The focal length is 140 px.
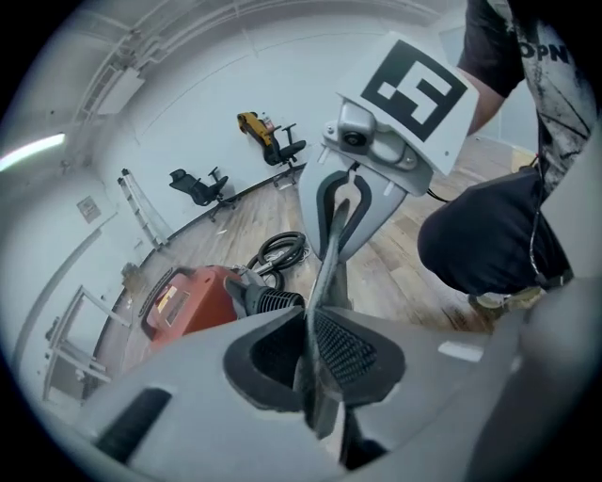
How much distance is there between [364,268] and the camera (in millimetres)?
615

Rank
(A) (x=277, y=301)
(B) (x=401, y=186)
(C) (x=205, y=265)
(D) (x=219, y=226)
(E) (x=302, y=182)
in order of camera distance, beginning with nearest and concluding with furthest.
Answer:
(B) (x=401, y=186), (E) (x=302, y=182), (A) (x=277, y=301), (C) (x=205, y=265), (D) (x=219, y=226)

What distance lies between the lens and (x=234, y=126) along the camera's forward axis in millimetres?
1825

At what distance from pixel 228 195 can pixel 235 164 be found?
0.623 m

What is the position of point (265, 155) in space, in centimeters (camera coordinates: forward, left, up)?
(178.8, 55.7, 114.5)

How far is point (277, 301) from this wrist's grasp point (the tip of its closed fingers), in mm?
87

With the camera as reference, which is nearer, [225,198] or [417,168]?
[417,168]

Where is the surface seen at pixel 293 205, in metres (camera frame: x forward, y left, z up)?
(1.377, 0.123, 0.314)

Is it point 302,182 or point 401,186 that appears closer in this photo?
point 401,186

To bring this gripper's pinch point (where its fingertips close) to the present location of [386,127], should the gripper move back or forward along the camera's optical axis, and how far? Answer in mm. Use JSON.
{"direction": "back", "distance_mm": 24}

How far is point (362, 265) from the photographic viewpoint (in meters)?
0.634

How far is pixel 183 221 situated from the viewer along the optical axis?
259.2cm

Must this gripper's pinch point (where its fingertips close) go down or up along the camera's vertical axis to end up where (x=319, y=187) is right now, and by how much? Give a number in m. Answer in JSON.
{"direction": "up", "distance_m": 0.102}

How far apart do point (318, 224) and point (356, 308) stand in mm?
492

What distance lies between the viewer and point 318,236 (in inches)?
5.89

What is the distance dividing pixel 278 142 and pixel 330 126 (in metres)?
2.507

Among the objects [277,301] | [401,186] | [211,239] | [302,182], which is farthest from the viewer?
[211,239]

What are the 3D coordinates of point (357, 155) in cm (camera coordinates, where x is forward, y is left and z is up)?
(11.1, -4.6, 7.2)

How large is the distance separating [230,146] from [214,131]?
38.8 cm

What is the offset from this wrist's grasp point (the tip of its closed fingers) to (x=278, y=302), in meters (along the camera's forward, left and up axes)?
(0.065, 0.043, -0.033)

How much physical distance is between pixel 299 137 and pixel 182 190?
2.157m

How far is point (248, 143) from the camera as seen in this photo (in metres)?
2.037

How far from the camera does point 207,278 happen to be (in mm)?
204

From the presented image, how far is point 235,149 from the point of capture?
6.711ft

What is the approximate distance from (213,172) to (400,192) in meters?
2.869

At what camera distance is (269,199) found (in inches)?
70.67
